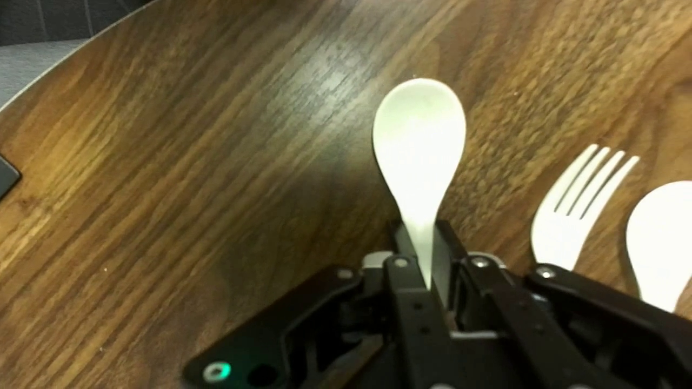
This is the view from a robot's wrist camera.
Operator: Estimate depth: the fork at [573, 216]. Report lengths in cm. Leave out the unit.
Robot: 17.5
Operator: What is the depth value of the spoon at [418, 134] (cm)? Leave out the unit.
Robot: 17.0
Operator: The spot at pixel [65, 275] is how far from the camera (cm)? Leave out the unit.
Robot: 17.5
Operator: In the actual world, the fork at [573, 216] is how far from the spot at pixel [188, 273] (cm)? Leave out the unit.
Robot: 17.2
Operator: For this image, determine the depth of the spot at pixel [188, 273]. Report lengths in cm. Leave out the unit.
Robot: 17.6
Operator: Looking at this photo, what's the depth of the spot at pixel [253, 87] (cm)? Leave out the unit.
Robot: 16.6
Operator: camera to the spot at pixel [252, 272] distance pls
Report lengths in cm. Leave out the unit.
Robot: 17.6
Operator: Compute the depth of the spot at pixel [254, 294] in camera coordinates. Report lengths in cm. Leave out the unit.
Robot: 17.8
